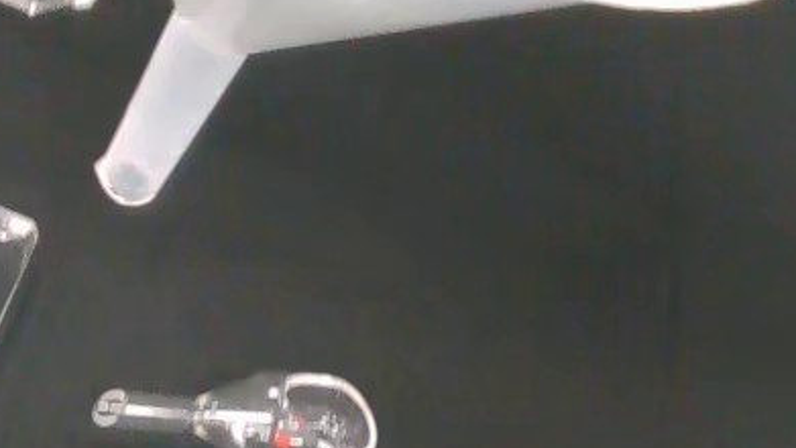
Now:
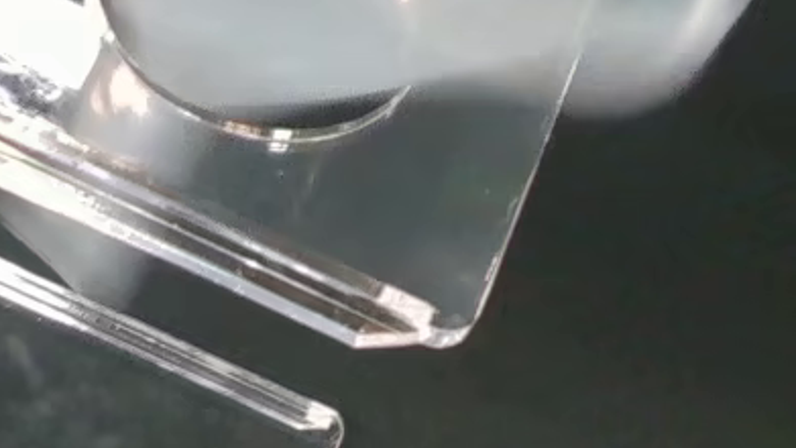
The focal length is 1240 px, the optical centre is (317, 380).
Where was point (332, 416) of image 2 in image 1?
[29, 226]
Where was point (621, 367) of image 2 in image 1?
[245, 207]
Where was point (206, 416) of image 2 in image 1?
out of view
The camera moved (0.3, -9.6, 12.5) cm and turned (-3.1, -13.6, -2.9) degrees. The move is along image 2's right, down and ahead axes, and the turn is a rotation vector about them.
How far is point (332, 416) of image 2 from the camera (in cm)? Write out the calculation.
In image 1: (29, 226)
Lens distortion: small
Without the rotation = (29, 226) rotated by (3.1, 13.6, 2.9) degrees = (337, 155)
Shift in y = 155 − 416 = -261 px
Pixels from centre = 155 − 380 = -225 px
Depth = (focal length × move down − pixels from centre × move ahead) ÷ shift = (1240 × (-9.6) − (-225) × 12.5) ÷ (-261) = (-11904 − (-2812.5)) ÷ (-261) = -9091.5 ÷ (-261) = 34.8 cm
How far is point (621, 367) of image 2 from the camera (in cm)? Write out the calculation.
In image 1: (245, 207)
Lens distortion: small
Without the rotation = (245, 207) rotated by (3.1, 13.6, 2.9) degrees = (553, 139)
Shift in y = 139 − 367 = -228 px
Pixels from centre = 139 − 380 = -241 px
Depth = (focal length × move down − pixels from centre × move ahead) ÷ shift = (1240 × (-9.6) − (-241) × 12.5) ÷ (-228) = (-11904 − (-3012.5)) ÷ (-228) = -8891.5 ÷ (-228) = 39.0 cm
